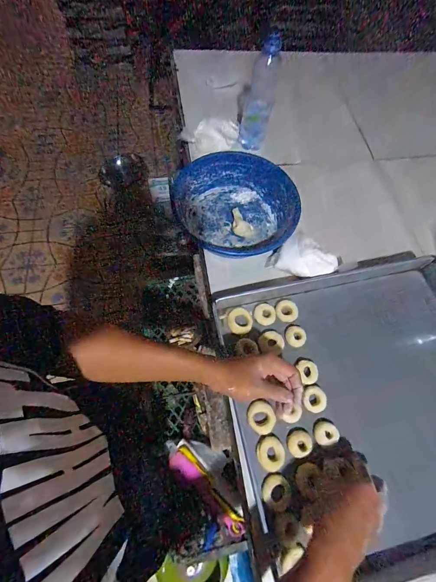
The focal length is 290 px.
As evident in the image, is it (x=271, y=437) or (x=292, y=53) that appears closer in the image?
(x=271, y=437)

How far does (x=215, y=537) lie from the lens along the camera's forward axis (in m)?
0.562

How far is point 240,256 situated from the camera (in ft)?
2.090

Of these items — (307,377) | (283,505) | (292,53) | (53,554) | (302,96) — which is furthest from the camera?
(302,96)

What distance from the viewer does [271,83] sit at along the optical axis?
0.641 meters

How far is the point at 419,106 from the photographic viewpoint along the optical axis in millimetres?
664

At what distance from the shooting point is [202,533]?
0.565 m

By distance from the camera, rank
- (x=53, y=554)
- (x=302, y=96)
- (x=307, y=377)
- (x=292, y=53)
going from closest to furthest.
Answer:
(x=53, y=554) → (x=307, y=377) → (x=292, y=53) → (x=302, y=96)

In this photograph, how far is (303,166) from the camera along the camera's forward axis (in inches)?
31.98

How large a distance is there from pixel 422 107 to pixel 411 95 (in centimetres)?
3.9

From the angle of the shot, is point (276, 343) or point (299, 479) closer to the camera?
point (299, 479)

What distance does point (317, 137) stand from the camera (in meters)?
0.756

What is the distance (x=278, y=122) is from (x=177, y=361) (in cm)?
62.4

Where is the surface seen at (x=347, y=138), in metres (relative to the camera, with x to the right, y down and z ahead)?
(0.329, -0.388, 0.744)

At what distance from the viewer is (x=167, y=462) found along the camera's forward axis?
590mm

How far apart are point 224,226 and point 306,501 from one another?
52.1cm

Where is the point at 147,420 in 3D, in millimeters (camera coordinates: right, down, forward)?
(-156, 286, 648)

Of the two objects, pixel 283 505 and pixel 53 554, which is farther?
pixel 283 505

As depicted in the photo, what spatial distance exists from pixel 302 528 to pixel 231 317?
33.8 cm

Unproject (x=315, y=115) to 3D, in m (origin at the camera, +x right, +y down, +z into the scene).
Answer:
(0.238, -0.428, 0.712)

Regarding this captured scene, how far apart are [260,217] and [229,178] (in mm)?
120

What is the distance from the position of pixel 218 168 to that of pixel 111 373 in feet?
1.636

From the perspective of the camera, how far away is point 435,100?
647mm
